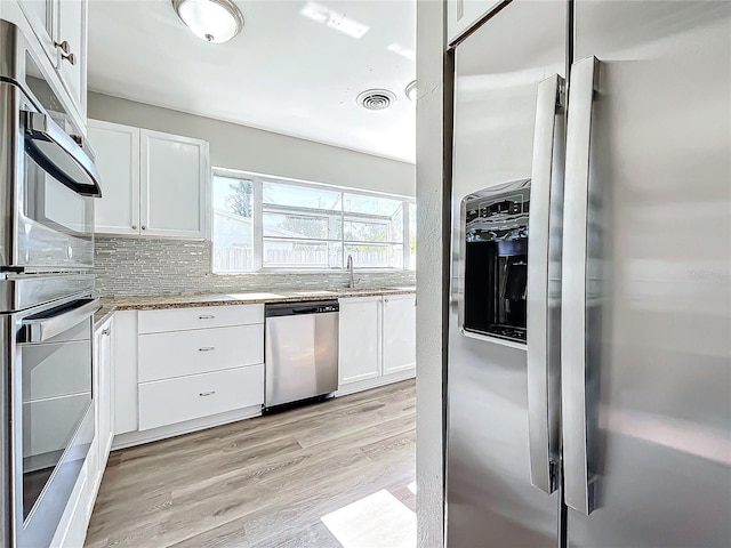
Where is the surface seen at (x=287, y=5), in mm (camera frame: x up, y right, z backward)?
(1382, -402, -1802)

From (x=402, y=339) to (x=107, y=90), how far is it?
321 cm

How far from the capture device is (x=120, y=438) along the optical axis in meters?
2.25

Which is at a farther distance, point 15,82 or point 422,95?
point 422,95

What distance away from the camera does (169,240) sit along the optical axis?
115 inches

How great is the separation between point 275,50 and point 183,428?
259 cm

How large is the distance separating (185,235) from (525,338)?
2665 mm

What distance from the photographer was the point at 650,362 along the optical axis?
511mm

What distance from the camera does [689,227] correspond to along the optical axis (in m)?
0.47

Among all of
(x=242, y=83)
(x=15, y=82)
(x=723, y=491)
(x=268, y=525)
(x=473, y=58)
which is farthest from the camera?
(x=242, y=83)

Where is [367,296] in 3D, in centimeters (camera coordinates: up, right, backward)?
(-21, 2, -327)

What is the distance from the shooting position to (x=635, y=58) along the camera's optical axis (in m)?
0.53

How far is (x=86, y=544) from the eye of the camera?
4.82ft

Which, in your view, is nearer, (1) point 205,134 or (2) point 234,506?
(2) point 234,506

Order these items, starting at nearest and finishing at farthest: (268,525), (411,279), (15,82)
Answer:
(15,82) → (268,525) → (411,279)

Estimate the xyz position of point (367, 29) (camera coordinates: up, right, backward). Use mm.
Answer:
(1390, 10, -1990)

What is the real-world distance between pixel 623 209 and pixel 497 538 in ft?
2.39

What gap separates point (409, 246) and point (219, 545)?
3618mm

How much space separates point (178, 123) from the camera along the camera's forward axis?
117 inches

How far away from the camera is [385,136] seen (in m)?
3.56

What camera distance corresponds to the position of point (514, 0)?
739mm

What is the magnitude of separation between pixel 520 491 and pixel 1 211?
107 centimetres

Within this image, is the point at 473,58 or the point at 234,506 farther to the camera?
the point at 234,506
